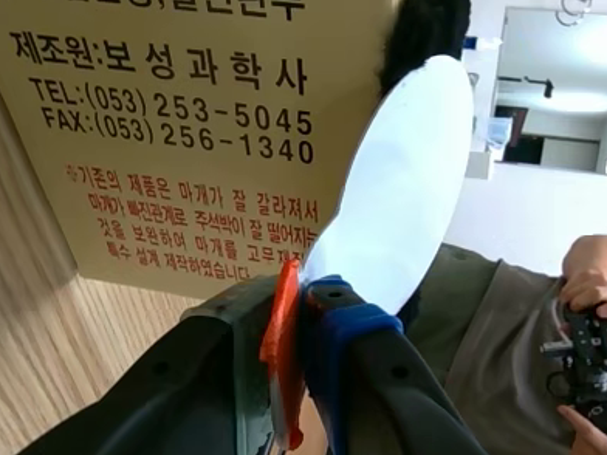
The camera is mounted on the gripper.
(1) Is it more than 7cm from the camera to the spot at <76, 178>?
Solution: yep
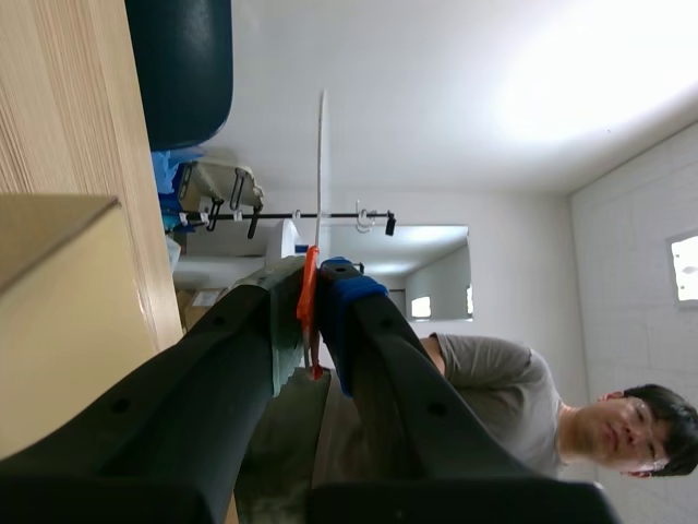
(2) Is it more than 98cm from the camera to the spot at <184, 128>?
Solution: nope
